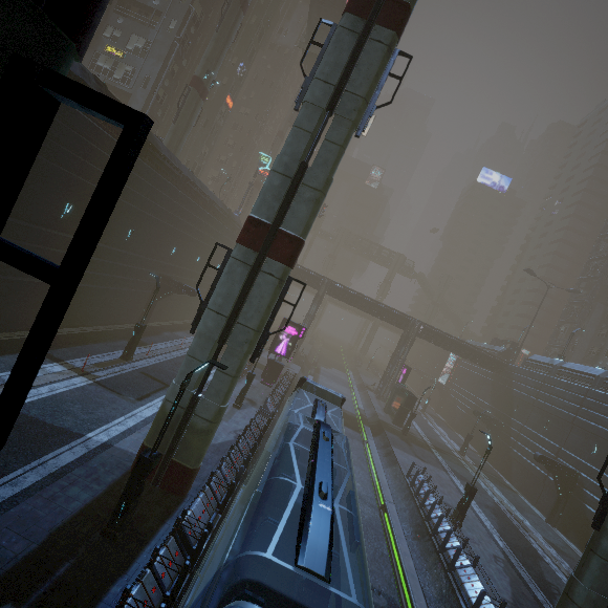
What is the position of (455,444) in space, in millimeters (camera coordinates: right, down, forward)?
(18289, 17005, 39974)

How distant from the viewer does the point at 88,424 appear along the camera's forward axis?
45.6ft

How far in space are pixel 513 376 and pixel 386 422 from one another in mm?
18889

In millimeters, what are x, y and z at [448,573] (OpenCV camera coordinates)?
(6369, 11910, 14634)

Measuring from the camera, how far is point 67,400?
1476 cm

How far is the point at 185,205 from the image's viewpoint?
94.9 feet

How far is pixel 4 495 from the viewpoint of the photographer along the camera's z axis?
30.8 ft

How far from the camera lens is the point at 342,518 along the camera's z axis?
1723 cm

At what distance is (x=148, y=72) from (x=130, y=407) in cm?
3267

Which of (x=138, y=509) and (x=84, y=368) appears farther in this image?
(x=84, y=368)

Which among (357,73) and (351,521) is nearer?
(351,521)

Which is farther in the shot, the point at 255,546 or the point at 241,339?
the point at 241,339

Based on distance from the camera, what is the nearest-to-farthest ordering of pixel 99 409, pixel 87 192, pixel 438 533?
pixel 99 409
pixel 438 533
pixel 87 192

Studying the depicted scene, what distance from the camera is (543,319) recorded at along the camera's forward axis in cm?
7124

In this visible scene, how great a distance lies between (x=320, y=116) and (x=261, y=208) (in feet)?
12.7

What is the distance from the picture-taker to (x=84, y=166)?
59.1ft

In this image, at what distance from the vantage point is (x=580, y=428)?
29154mm

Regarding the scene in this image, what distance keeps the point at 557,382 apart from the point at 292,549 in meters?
37.3

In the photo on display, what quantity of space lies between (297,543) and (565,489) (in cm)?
3272

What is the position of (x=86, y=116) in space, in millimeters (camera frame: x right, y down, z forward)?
(-10802, -9305, 16975)

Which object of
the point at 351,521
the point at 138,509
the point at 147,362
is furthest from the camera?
the point at 147,362

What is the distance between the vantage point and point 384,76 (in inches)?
471

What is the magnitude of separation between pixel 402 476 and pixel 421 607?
37.2ft
